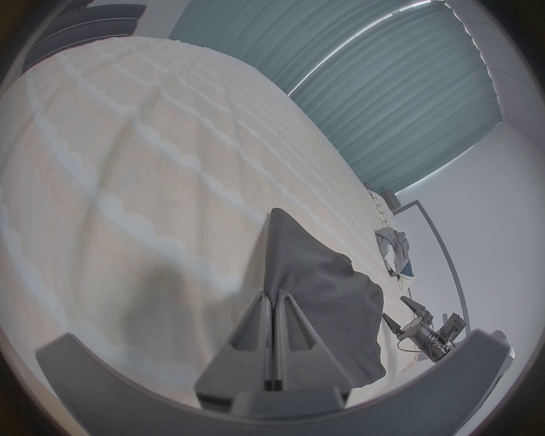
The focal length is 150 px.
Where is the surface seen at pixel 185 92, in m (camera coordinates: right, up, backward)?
(-0.133, 0.194, -0.163)

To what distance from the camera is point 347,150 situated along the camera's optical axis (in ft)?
4.616

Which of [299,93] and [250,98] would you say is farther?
[299,93]

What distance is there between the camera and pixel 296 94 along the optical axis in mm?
1136

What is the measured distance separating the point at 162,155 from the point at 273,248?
0.430 ft

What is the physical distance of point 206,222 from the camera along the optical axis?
11.6 centimetres

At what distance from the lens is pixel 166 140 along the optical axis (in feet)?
0.377

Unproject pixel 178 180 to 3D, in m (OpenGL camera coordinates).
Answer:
(-0.080, 0.032, -0.111)

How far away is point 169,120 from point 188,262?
15.3cm

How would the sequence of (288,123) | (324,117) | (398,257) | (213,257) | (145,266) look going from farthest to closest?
(324,117) > (398,257) > (288,123) > (213,257) > (145,266)

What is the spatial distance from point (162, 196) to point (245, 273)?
0.297 feet

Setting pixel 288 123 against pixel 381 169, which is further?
pixel 381 169

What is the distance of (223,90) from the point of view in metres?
0.249

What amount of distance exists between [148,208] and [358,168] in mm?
1895

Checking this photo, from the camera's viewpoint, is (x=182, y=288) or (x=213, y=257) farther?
(x=213, y=257)

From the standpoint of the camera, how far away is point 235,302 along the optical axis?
101 mm

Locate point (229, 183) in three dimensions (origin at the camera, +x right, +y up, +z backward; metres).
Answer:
(-0.045, 0.037, -0.152)

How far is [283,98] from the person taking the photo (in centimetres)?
72.3

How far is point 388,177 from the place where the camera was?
149.3cm

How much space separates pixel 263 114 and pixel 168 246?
0.371m

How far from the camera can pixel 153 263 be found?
7.5cm

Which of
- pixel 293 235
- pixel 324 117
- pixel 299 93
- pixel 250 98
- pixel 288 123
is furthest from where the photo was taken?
pixel 324 117

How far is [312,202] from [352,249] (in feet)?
0.527
